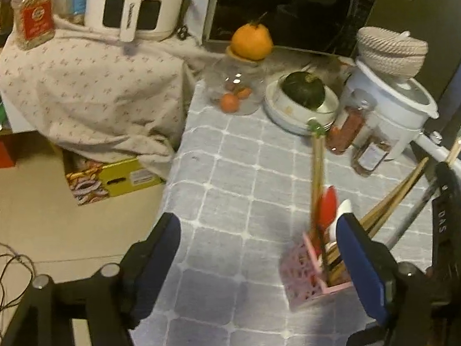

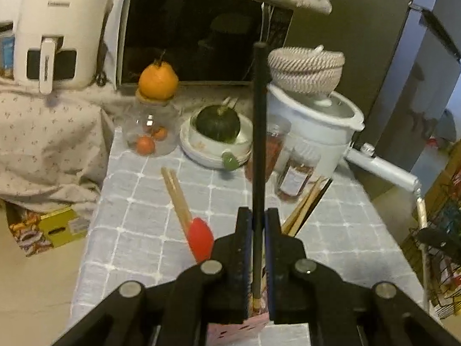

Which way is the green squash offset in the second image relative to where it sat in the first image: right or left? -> left
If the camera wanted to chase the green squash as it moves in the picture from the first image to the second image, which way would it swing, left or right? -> left
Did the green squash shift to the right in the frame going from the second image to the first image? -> yes
